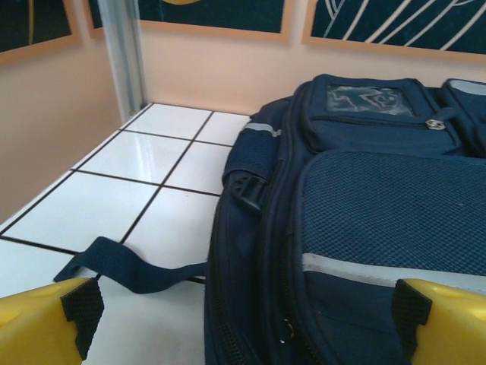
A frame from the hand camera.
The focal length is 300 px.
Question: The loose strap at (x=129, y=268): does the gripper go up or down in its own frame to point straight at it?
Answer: In the end effector's frame, the vertical direction toward the loose strap at (x=129, y=268) is down.

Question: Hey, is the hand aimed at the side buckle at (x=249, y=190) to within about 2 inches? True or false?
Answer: True

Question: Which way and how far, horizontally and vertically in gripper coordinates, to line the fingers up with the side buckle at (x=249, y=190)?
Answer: To center the side buckle at (x=249, y=190) on the tool axis, the gripper moves 0.1 inches to the right and 1.1 inches down.

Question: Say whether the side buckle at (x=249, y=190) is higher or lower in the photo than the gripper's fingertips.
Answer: In the photo, the side buckle at (x=249, y=190) appears higher than the gripper's fingertips.

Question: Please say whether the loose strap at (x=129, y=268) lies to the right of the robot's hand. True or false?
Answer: False

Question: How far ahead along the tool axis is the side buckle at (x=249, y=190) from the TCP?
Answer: The forward distance from the fingertips along the tool axis to the side buckle at (x=249, y=190) is 4.9 inches.

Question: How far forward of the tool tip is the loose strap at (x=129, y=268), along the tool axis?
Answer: Counting only the direction the gripper points, the loose strap at (x=129, y=268) is ahead of the jaw tips by 3.9 inches.

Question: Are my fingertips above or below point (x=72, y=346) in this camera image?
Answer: In the camera image, the fingertips are above point (x=72, y=346).

